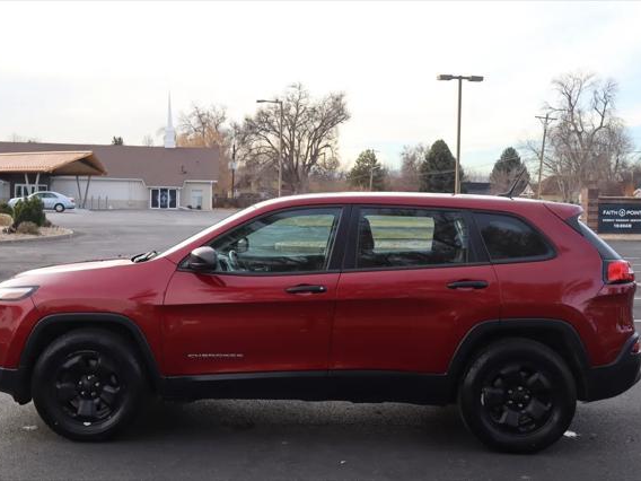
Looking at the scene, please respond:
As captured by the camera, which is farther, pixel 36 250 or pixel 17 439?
pixel 36 250

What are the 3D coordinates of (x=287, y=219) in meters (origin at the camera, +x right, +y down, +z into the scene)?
(-0.23, -0.15, 4.65)

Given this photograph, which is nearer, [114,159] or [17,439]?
[17,439]

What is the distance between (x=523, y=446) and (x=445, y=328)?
3.18 ft

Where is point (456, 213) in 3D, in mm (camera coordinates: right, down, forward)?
(953, -186, 4665)

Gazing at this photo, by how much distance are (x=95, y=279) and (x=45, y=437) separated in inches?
47.4

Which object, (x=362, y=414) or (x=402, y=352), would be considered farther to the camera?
(x=362, y=414)

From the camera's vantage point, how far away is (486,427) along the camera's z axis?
4.47m

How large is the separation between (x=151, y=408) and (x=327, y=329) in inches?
73.6

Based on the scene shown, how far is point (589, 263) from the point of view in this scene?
14.9 feet

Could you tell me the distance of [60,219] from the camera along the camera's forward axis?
3853 centimetres

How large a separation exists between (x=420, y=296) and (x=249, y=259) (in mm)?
1176

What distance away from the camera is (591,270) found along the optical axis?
4.51 metres

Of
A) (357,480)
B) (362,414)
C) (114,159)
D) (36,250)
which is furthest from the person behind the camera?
(114,159)

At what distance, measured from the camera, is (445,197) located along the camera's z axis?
4.81 m

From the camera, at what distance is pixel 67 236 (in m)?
25.5

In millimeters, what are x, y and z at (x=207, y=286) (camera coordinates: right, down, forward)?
(-751, 302, 4375)

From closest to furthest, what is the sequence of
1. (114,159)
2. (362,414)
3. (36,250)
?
(362,414), (36,250), (114,159)

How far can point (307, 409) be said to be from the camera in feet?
17.7

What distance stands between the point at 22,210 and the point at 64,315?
23856 mm

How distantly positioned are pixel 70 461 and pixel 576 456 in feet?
10.9

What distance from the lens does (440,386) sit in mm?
4471

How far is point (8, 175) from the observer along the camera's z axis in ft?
195
